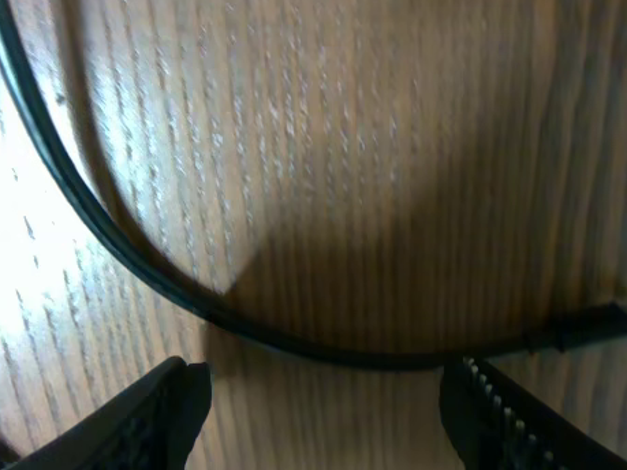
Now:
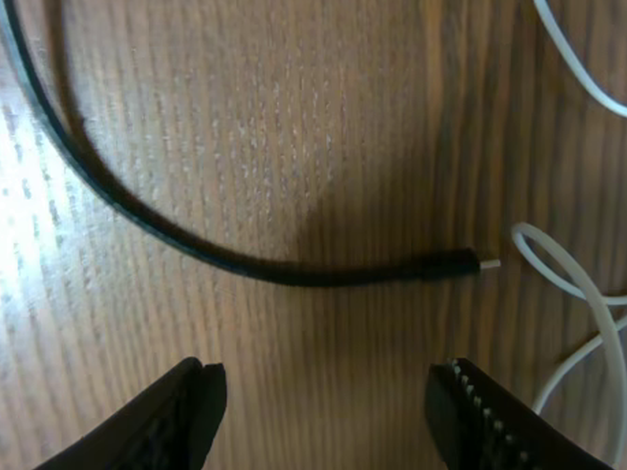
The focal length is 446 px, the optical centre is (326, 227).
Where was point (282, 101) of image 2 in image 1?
[329, 72]
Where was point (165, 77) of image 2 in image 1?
[170, 38]
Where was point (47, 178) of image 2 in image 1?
[15, 178]
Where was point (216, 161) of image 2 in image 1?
[239, 155]
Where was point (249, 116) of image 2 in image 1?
[284, 93]
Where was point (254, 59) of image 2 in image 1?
[292, 12]
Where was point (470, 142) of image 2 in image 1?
[587, 129]
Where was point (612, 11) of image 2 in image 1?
out of view
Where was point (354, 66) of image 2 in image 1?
[432, 21]
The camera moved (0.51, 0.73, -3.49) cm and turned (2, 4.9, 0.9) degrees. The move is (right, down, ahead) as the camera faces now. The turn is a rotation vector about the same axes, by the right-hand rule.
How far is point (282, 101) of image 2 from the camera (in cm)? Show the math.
Match in image 1: (329, 72)
Lens distortion: small
Without the rotation = (329, 72) rotated by (-2, -4.9, -0.9) degrees = (289, 89)
Shift in y = 89 - 101 = -12 px
Pixels from centre = 89 - 227 = -138 px
Depth = (focal length · move down - pixels from centre · move ahead) / shift = (446 · 0.73 - (-138) · (-3.49)) / (-12) = (325.58 - 481.62) / (-12) = -156.04 / (-12) = 13.0 cm
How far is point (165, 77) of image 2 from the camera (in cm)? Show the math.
Match in image 1: (170, 38)
Lens distortion: small
Without the rotation = (170, 38) rotated by (-2, -4.9, -0.9) degrees = (125, 53)
Shift in x = 125 - 165 = -40 px
Pixels from centre = 125 - 326 = -201 px
Depth = (focal length · move right - pixels from centre · move ahead) / shift = (446 · 0.51 - (-201) · (-3.49)) / (-40) = (227.46 - 701.49) / (-40) = -474.03 / (-40) = 11.9 cm
